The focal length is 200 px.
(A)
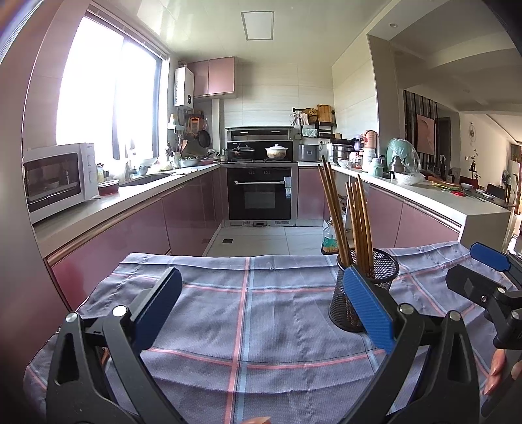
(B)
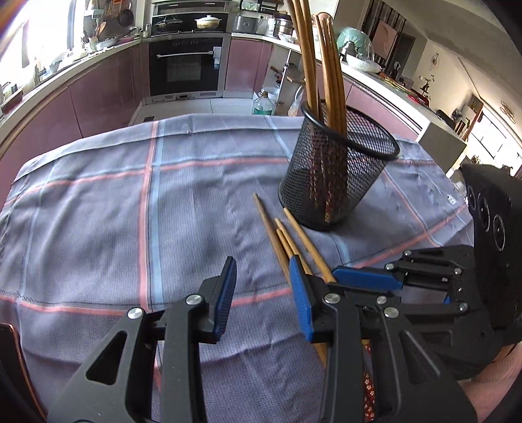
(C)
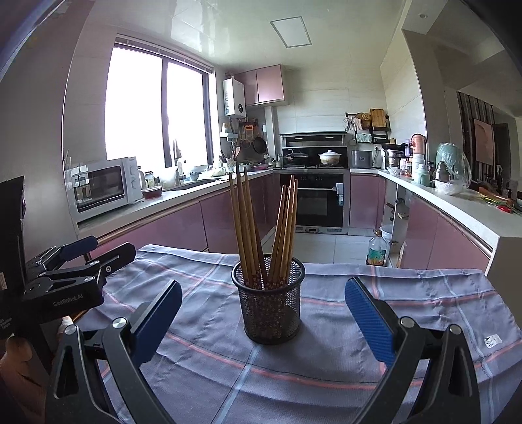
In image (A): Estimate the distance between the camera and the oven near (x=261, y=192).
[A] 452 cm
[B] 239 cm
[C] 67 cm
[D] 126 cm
B
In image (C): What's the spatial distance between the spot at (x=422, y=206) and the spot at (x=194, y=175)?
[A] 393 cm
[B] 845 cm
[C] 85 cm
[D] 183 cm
D
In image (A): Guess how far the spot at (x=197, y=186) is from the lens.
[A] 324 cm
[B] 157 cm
B
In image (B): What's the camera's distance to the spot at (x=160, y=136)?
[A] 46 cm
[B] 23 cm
B
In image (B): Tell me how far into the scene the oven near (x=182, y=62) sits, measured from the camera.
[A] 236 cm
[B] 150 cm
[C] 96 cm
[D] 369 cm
B
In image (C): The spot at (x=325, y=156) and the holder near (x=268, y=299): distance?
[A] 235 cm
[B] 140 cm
A
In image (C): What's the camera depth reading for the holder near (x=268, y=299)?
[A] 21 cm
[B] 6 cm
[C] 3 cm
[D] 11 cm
A
